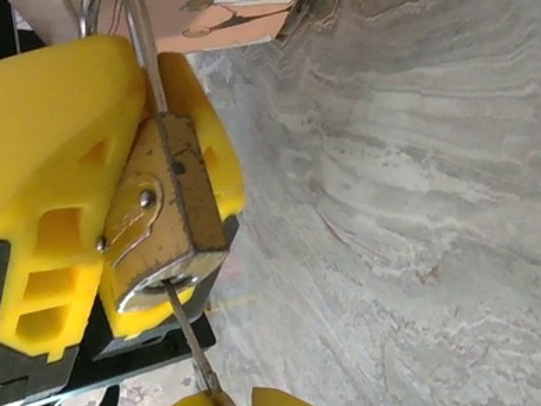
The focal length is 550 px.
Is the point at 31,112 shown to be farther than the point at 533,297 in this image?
No

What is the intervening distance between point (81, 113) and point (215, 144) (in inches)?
0.90

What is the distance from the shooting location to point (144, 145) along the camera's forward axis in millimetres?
81

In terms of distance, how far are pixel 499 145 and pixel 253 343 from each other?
27.8 centimetres

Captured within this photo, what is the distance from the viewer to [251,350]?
0.38 meters

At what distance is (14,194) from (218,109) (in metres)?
0.28

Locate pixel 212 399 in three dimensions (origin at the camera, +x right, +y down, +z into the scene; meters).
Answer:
(-0.009, 0.031, 0.085)

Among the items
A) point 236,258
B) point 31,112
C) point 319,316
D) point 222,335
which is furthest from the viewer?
point 222,335

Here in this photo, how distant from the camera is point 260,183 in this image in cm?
28.8

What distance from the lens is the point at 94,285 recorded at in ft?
0.30

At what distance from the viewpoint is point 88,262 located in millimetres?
89

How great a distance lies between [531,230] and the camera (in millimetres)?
113

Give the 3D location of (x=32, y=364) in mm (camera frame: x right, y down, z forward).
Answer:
(-44, 30, 97)

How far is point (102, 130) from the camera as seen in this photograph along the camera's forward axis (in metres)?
0.08

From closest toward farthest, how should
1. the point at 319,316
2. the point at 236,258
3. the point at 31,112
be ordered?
1. the point at 31,112
2. the point at 319,316
3. the point at 236,258

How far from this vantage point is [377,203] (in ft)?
0.57

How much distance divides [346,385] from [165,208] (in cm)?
16.9

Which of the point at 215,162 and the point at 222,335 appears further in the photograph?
the point at 222,335

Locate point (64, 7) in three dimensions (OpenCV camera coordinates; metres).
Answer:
(-0.044, -0.042, 0.113)

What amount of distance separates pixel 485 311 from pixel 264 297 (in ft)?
0.66

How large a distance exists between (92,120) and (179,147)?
0.51 inches

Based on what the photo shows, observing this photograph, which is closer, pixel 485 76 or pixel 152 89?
pixel 152 89

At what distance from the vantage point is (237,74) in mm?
292
